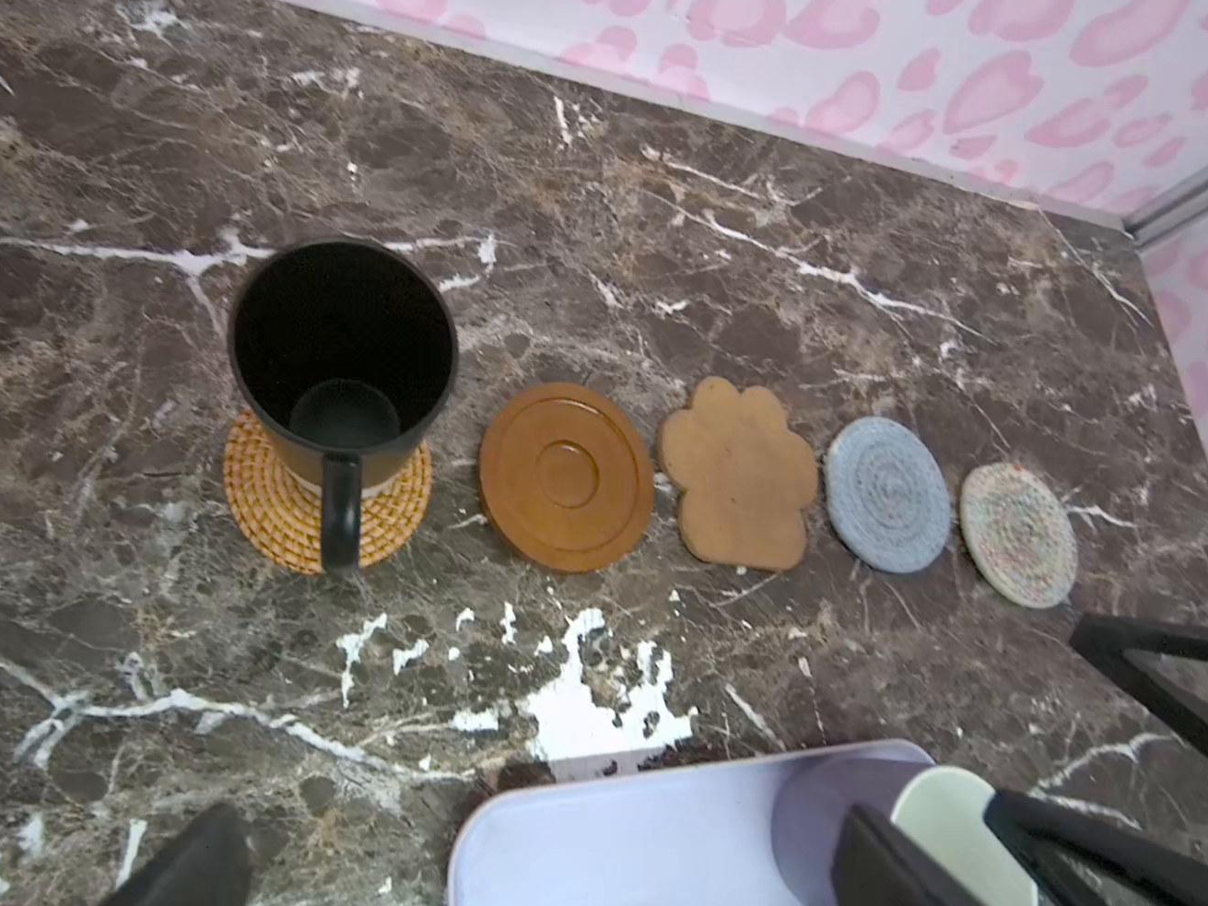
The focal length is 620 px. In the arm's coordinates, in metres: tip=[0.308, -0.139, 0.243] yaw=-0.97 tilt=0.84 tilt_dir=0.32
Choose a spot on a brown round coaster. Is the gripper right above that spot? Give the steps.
Brown round coaster: pixel (565, 476)
Where the gripper would land: (386, 756)
Offset right in the image ~ 0.093 m
Offset up in the image ~ 0.143 m
Image right, in the arm's axes = (cos(yaw), sin(yaw)) = (cos(-0.97), sin(-0.97)) = (0.565, -0.825)
Image up, in the arm's axes = (-sin(yaw), cos(yaw)) = (0.825, 0.565)
Move = offset right * image right + offset up * image up = 0.093 * (0.565, -0.825) + 0.143 * (0.825, 0.565) = (0.171, 0.004) m
Goal = tip + move = (0.308, -0.139) + (0.171, 0.004) = (0.479, -0.135) m
Distance to move = sqrt(0.171**2 + 0.004**2) = 0.171 m
Lined up (within 0.02 m)? 0.171 >= 0.02, so no
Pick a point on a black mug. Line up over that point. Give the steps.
Black mug: pixel (343, 356)
Where the gripper would land: (386, 756)
Offset right in the image ~ -0.038 m
Offset up in the image ~ 0.184 m
Image right, in the arm's axes = (cos(yaw), sin(yaw)) = (cos(-0.97), sin(-0.97)) = (0.565, -0.825)
Image up, in the arm's axes = (-sin(yaw), cos(yaw)) = (0.825, 0.565)
Move = offset right * image right + offset up * image up = -0.038 * (0.565, -0.825) + 0.184 * (0.825, 0.565) = (0.130, 0.135) m
Goal = tip + move = (0.308, -0.139) + (0.130, 0.135) = (0.438, -0.004) m
Distance to move = sqrt(0.130**2 + 0.135**2) = 0.187 m
Lined up before moving (within 0.02 m)? 0.187 >= 0.02, so no
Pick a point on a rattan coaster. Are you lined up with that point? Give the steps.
Rattan coaster: pixel (285, 511)
Where the gripper would land: (386, 756)
Offset right in the image ~ -0.060 m
Offset up in the image ~ 0.111 m
Image right, in the arm's axes = (cos(yaw), sin(yaw)) = (cos(-0.97), sin(-0.97)) = (0.565, -0.825)
Image up, in the arm's axes = (-sin(yaw), cos(yaw)) = (0.825, 0.565)
Move = offset right * image right + offset up * image up = -0.060 * (0.565, -0.825) + 0.111 * (0.825, 0.565) = (0.058, 0.112) m
Goal = tip + move = (0.308, -0.139) + (0.058, 0.112) = (0.366, -0.027) m
Distance to move = sqrt(0.058**2 + 0.112**2) = 0.126 m
Lined up (within 0.02 m)? 0.126 >= 0.02, so no
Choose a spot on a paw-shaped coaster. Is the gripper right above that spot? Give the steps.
Paw-shaped coaster: pixel (739, 476)
Where the gripper would land: (386, 756)
Offset right in the image ~ 0.215 m
Offset up in the image ~ 0.155 m
Image right, in the arm's axes = (cos(yaw), sin(yaw)) = (cos(-0.97), sin(-0.97)) = (0.565, -0.825)
Image up, in the arm's axes = (-sin(yaw), cos(yaw)) = (0.825, 0.565)
Move = offset right * image right + offset up * image up = 0.215 * (0.565, -0.825) + 0.155 * (0.825, 0.565) = (0.249, -0.090) m
Goal = tip + move = (0.308, -0.139) + (0.249, -0.090) = (0.557, -0.229) m
Distance to move = sqrt(0.249**2 + (-0.090)**2) = 0.265 m
Lined up (within 0.02 m)? 0.265 >= 0.02, so no
